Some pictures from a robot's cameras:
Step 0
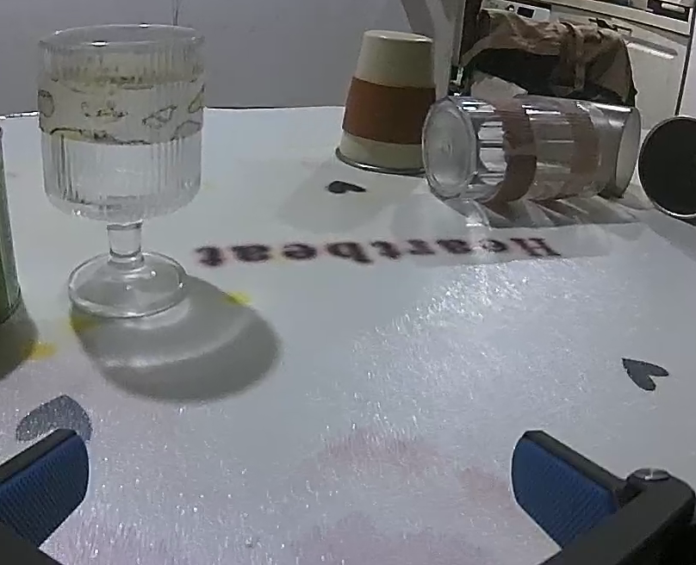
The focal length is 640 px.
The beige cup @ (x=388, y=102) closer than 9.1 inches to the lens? no
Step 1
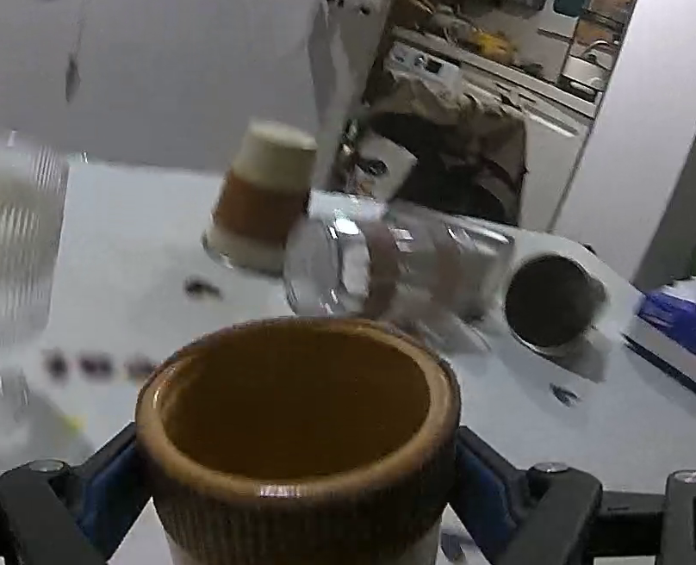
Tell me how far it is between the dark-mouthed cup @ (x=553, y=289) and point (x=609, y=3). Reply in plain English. The real-world distance between the dark-mouthed cup @ (x=553, y=289) and point (x=609, y=3) is approximately 81.0 inches.
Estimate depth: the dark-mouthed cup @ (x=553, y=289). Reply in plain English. The depth at the dark-mouthed cup @ (x=553, y=289) is 20.6 inches.
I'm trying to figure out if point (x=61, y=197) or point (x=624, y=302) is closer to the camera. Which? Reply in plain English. Looking at point (x=61, y=197) and point (x=624, y=302), what sits nearer the lens is point (x=61, y=197).
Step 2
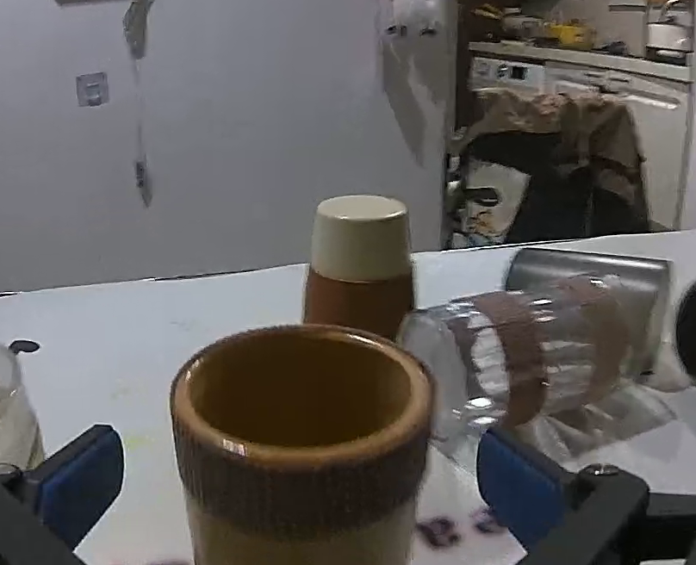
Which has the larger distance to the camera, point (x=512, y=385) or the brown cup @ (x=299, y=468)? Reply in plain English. Between the brown cup @ (x=299, y=468) and point (x=512, y=385), the one that lies farther from the camera is point (x=512, y=385).
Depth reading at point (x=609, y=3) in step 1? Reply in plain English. The distance from the camera to point (x=609, y=3) in step 1 is 82.7 inches.
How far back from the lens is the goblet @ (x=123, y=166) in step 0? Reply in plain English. Relative to the camera, the goblet @ (x=123, y=166) in step 0 sits at a depth of 9.5 inches.
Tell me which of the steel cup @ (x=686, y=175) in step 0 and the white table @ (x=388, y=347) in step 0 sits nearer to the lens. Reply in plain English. In the comparison between the steel cup @ (x=686, y=175) in step 0 and the white table @ (x=388, y=347) in step 0, the closer to the camera is the white table.
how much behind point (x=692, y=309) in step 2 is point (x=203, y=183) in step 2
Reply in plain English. The depth gap between point (x=692, y=309) in step 2 and the farther point (x=203, y=183) in step 2 is 28.5 inches.
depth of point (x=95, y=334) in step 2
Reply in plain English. Point (x=95, y=334) in step 2 lies at roughly 17.5 inches from the camera.
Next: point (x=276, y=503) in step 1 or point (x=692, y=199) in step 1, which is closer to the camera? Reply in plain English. When point (x=276, y=503) in step 1 and point (x=692, y=199) in step 1 are compared by distance to the camera, the closer is point (x=276, y=503) in step 1.
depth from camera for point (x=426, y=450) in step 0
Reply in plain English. Point (x=426, y=450) in step 0 sits 8.7 inches from the camera.
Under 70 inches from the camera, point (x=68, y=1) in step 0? yes
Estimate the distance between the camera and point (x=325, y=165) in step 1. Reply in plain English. The depth at point (x=325, y=165) in step 1 is 53.6 inches.
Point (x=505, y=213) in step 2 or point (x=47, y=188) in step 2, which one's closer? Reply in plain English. Looking at point (x=47, y=188) in step 2 and point (x=505, y=213) in step 2, what sits nearer the lens is point (x=47, y=188) in step 2.
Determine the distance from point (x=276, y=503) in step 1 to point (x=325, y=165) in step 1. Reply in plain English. Point (x=276, y=503) in step 1 and point (x=325, y=165) in step 1 sit about 51.2 inches from each other.
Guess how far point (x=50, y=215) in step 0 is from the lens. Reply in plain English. Seen from the camera, point (x=50, y=215) in step 0 lies at a depth of 14.4 inches.
